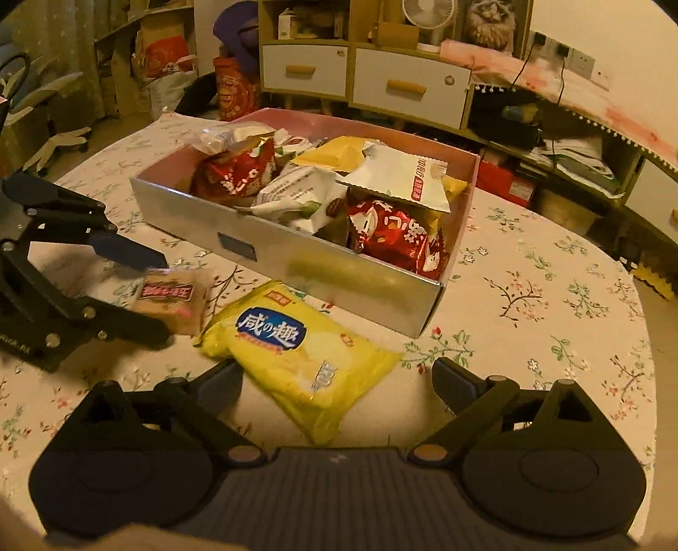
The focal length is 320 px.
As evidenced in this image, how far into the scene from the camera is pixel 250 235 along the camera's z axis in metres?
0.184

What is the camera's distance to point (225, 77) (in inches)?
43.55

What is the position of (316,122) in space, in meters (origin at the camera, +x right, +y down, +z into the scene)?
(-0.022, -0.187, 0.320)

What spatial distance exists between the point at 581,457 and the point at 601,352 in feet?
0.643

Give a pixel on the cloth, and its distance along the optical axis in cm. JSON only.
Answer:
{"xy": [551, 305], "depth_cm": 20.0}

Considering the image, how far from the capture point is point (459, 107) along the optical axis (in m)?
0.763

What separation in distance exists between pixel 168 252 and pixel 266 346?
0.138 m

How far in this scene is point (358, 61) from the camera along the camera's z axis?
811 millimetres

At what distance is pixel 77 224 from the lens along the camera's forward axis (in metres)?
0.151

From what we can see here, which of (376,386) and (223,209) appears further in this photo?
(223,209)

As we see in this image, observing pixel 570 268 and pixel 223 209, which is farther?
pixel 570 268

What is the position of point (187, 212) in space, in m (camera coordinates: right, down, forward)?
(-0.105, -0.054, 0.200)

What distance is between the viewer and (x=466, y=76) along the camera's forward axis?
0.683m

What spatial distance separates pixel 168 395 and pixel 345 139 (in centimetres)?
21.7

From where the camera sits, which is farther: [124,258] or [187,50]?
[187,50]

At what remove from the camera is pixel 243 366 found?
14.0 cm

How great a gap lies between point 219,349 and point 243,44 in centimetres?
134.1

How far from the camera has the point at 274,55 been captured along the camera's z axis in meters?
0.918
